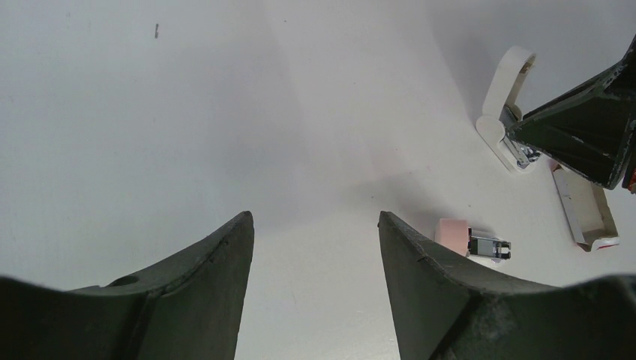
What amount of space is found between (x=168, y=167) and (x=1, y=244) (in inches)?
4.22

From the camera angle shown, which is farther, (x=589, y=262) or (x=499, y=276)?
(x=589, y=262)

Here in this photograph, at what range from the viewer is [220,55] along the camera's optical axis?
25.4 centimetres

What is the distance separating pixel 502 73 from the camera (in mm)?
238

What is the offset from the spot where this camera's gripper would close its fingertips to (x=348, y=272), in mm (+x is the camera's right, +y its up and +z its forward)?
(22, -49, 89)

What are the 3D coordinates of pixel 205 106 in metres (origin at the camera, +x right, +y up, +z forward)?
(-0.087, 0.057, 0.243)

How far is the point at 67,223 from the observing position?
0.687ft

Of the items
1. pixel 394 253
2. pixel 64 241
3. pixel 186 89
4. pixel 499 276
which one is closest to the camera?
pixel 499 276

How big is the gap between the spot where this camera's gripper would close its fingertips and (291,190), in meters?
0.10

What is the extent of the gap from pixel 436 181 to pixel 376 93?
0.09 meters

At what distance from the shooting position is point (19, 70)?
8.79 inches

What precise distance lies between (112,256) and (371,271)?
178 millimetres

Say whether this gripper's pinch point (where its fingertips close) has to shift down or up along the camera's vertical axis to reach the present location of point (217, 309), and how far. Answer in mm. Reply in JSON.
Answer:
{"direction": "down", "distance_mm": 20}

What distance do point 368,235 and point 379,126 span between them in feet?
0.29

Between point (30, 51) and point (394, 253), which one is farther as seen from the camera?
point (30, 51)

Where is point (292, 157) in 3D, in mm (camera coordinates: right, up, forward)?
(-22, 19, 248)

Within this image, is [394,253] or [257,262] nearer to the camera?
[394,253]

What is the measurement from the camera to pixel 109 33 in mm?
241

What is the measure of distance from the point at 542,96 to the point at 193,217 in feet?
1.09

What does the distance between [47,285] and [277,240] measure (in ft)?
0.48

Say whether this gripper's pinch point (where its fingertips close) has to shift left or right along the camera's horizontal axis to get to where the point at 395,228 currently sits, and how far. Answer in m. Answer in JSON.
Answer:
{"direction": "right", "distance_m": 0.030}

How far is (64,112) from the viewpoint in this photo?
0.22 m

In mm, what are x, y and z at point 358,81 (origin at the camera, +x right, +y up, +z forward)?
(31, 85, 272)

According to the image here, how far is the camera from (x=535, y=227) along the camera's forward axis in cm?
27.6

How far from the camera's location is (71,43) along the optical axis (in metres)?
0.23

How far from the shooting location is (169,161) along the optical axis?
0.754 feet

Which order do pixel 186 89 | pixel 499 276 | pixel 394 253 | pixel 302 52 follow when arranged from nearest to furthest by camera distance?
pixel 499 276, pixel 394 253, pixel 186 89, pixel 302 52
